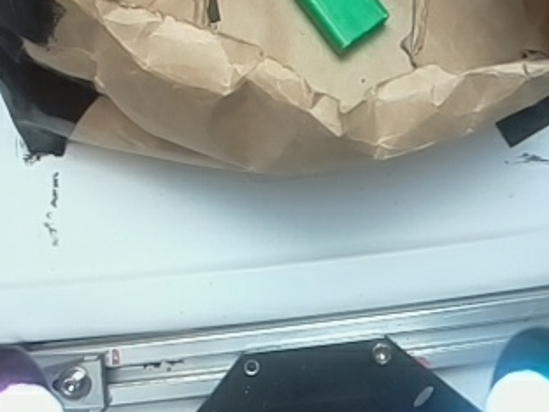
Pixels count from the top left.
The camera is separated from the spot at pixel <118, 191> by 29.9 cm.
From where the picture was taken, the spot at pixel <211, 0> is about 29.5 cm away.
The depth at the spot at pixel <416, 35> is 29.5 cm.
In camera coordinates, the spot at pixel <525, 155> has a depth of 30.5 cm.
Of the spot at pixel <192, 56> and the spot at pixel <120, 218>, the one with the larger depth is the spot at pixel <120, 218>.
Seen from the camera, the spot at pixel <14, 174> lies at a depth of 29.8 cm.
